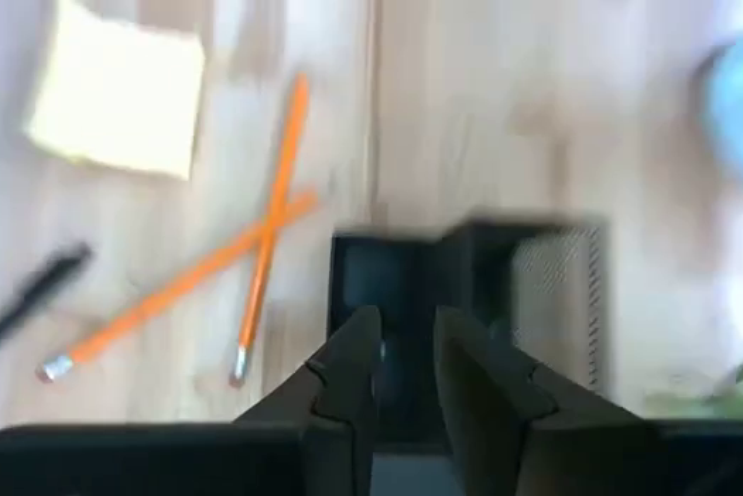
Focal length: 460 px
Fingertips: closer than 600 millimetres to the dark pen?
Answer:
yep
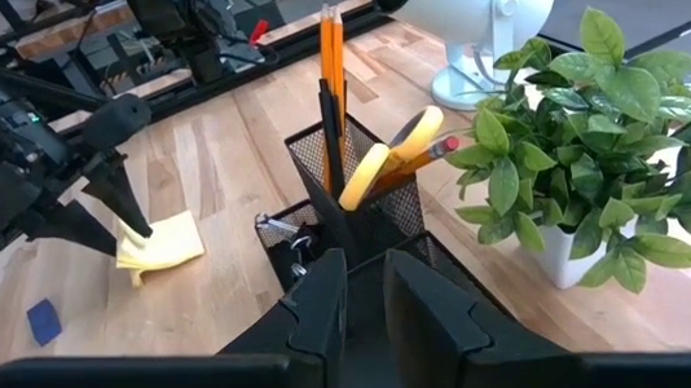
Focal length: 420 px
Fingertips: closer than 300 millimetres to the small blue block?
Answer:
nope
